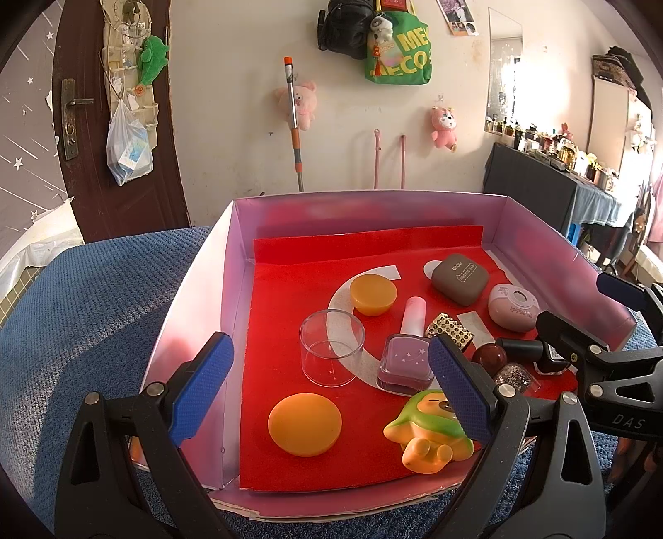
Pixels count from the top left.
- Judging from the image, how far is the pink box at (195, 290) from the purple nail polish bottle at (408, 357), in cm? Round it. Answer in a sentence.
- The direct distance between the pink box at (195, 290) and the purple nail polish bottle at (408, 357) works out to 13 cm.
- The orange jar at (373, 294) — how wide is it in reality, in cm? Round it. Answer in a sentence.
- Edge to edge, the orange jar at (373, 294) spans 4 cm.
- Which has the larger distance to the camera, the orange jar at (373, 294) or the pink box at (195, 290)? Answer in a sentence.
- In terms of distance to the camera, between the orange jar at (373, 294) and the pink box at (195, 290) the larger belongs to the orange jar.
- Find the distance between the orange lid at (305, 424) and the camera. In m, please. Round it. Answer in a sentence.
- Looking through the camera, the orange lid at (305, 424) is about 0.11 m away.
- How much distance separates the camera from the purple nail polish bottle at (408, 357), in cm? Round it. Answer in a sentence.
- The purple nail polish bottle at (408, 357) is at a depth of 14 cm.
